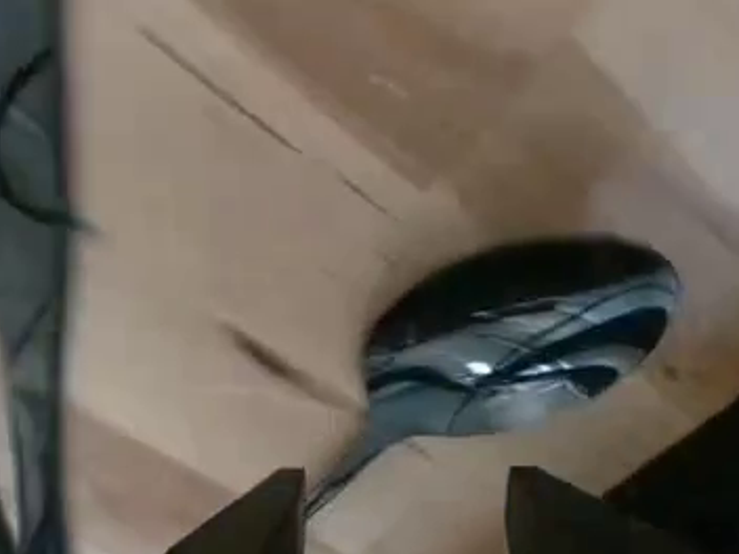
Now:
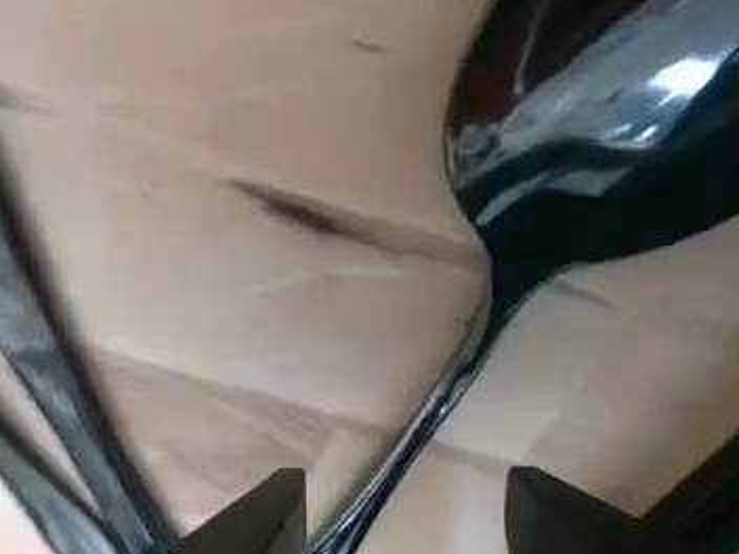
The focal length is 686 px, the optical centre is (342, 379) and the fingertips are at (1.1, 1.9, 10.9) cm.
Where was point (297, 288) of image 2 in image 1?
[242, 398]
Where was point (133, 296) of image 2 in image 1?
[122, 374]
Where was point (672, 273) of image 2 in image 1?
[473, 453]
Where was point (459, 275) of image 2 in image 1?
[350, 423]
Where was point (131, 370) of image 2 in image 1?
[92, 425]
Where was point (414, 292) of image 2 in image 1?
[319, 425]
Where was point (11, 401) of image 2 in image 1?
out of view
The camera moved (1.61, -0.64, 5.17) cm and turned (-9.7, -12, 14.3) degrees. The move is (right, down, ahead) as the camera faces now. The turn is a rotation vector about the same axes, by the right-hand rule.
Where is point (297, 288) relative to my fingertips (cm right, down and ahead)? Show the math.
Same point in image 1: (242, 398)
Lens distortion: small
With the camera's turn undone = (242, 398) rotated by (9.7, 12, -14.3) degrees = (378, 289)
Shift in x = 378 - 297 = 81 px
Pixels from centre = 378 - 342 = 36 px
Depth = (focal length × move right - pixels from centre × move ahead) / shift = (686 × 1.61 - 36 × 5.17) / 81 = (1104.46 - 186.12) / 81 = 918.34 / 81 = 11.3 cm
Right of the camera = (x - centre x) × depth / focal length = (297 - 342) × 11.3 / 686 = -0.7 cm
Down from the camera = (y - centre y) × depth / focal length = (288 - 379) × 11.3 / 686 = -1.5 cm
Offset = (right, down, depth) - fingertips = (-0.7, -1.5, 11.3) - (1.1, 1.9, 10.9) = (-1.8, -3.4, 0.4) cm
Between the fingers? no
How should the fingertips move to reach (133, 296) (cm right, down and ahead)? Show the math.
Same point in image 1: (122, 374)
Lens distortion: small
With the camera's turn undone = (122, 374) rotated by (9.7, 12, -14.3) degrees = (261, 296)
Shift in x = 261 - 133 = 128 px
Pixels from centre = 261 - 342 = -81 px
Depth = (focal length × move right - pixels from centre × move ahead) / shift = (686 × 1.61 - (-81) × 5.17) / 128 = (1104.46 - (-418.77)) / 128 = 1523.23 / 128 = 11.9 cm
Right of the camera = (x - centre x) × depth / focal length = (133 - 342) × 11.9 / 686 = -3.6 cm
Down from the camera = (y - centre y) × depth / focal length = (296 - 379) × 11.9 / 686 = -1.4 cm
Offset = (right, down, depth) - fingertips = (-3.6, -1.4, 11.9) - (1.1, 1.9, 10.9) = (-4.7, -3.3, 1.0) cm
Between the fingers? no
